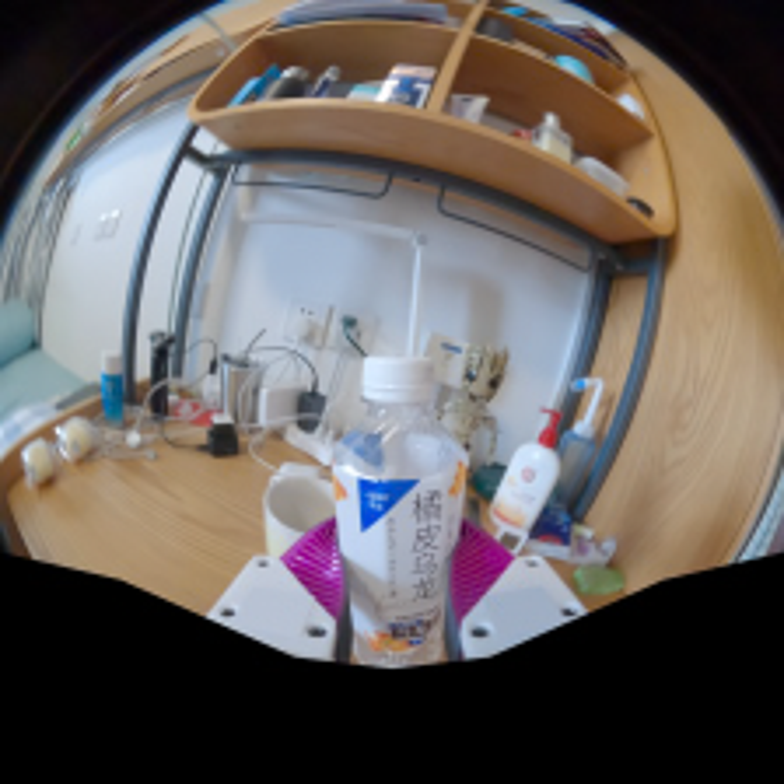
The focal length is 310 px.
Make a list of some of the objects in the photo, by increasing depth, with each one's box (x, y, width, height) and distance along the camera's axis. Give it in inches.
green soap bar: [574, 567, 49, 28], 11.2 in
white mug: [262, 472, 74, 84], 11.3 in
white pump bottle: [490, 410, 70, 143], 15.0 in
black power adapter: [203, 416, 35, 42], 15.8 in
robot figurine: [427, 336, 81, 133], 17.4 in
white power strip: [284, 424, 48, 42], 19.1 in
black power adapter: [298, 392, 28, 42], 19.5 in

